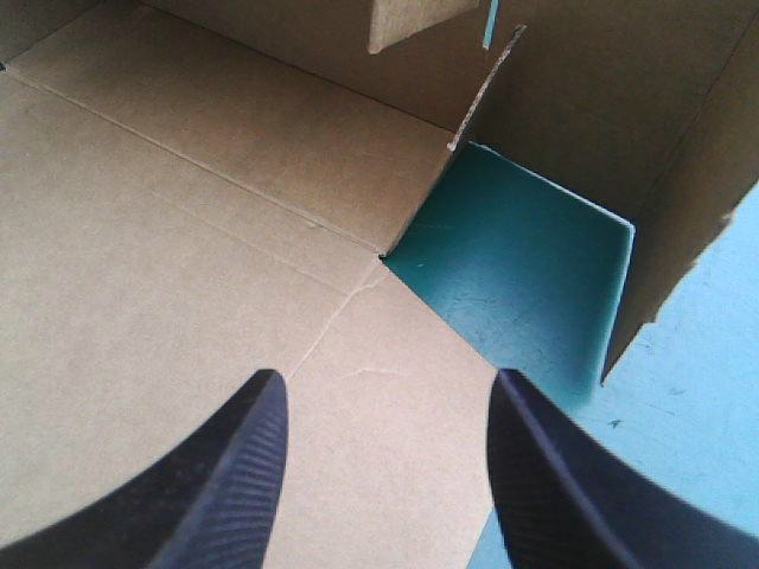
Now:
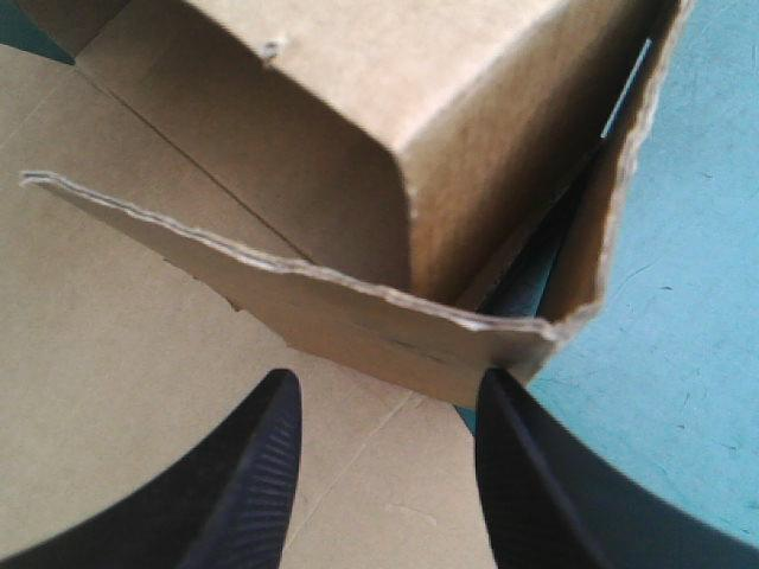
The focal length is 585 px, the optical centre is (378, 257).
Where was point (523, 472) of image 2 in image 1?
on the gripper
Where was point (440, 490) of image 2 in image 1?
[402, 356]
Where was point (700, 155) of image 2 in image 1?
hidden
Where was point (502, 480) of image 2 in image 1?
on the gripper
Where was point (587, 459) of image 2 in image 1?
on the gripper
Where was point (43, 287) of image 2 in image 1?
out of view
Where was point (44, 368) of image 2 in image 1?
out of view
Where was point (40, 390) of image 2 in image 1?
out of view
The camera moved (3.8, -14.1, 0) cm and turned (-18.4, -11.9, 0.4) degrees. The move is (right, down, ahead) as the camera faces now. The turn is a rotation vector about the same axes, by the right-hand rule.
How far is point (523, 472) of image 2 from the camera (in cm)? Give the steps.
Match in image 1: it moves with the camera, so can't triangulate
Estimated depth ≈ 8.7 cm
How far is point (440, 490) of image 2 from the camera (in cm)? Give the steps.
Match in image 1: (402, 356)
Lens distortion: small
Corrected for the turn = (402, 356) rotated by (18.4, 11.9, -0.4) degrees = (527, 165)
Parallax in y = 165 - 490 = -325 px
Pixels from centre = 165 - 257 = -92 px
Depth = (focal length × move down - pixels from centre × move ahead) / parallax = (585 × (-14.1) - (-92) × 0) / (-325) = (-8248.5 - 0) / (-325) = -8248.5 / (-325) = 25.4 cm
